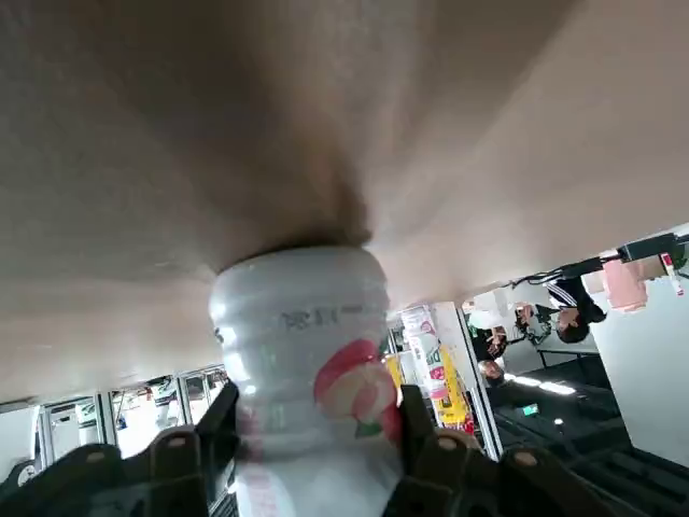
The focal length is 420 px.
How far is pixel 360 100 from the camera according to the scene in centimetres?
6.1

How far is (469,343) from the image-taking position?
1.07 metres

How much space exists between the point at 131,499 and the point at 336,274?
73 mm

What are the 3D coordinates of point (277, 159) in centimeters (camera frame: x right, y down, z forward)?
(-1.2, -1.8, 7.2)

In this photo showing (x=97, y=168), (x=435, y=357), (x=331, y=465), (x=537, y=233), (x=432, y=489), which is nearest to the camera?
(x=97, y=168)

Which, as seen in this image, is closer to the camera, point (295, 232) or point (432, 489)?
point (432, 489)

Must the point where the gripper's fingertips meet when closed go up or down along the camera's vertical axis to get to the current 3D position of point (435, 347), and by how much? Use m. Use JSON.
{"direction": "down", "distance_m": 0.126}

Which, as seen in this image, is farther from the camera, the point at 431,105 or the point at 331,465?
the point at 331,465

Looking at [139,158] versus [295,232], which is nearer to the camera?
[139,158]

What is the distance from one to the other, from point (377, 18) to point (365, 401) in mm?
96

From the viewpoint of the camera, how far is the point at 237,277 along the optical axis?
120 millimetres

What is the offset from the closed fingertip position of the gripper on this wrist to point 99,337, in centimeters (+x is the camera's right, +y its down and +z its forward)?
(-11.9, -1.3, 5.8)

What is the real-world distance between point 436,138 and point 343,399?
0.07 m

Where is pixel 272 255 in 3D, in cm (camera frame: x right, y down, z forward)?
(-2.1, -0.2, 12.0)

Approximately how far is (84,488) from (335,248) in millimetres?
84

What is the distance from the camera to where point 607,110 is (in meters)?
0.09

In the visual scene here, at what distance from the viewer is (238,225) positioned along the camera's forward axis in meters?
0.10

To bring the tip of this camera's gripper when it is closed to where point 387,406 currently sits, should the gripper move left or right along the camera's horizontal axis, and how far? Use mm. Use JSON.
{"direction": "right", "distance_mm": 20}

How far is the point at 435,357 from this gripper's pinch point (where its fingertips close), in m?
0.77

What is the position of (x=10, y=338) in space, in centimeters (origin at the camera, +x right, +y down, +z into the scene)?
(-13.0, 2.9, 16.0)

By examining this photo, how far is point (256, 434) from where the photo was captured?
4.55 inches

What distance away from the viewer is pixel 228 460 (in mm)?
121

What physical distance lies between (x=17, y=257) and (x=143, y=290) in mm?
54

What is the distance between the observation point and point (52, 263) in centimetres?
9.2

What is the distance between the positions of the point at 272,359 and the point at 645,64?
10.3 cm

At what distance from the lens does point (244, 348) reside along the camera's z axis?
118mm

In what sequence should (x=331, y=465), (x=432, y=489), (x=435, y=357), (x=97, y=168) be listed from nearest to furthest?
(x=97, y=168) < (x=432, y=489) < (x=331, y=465) < (x=435, y=357)
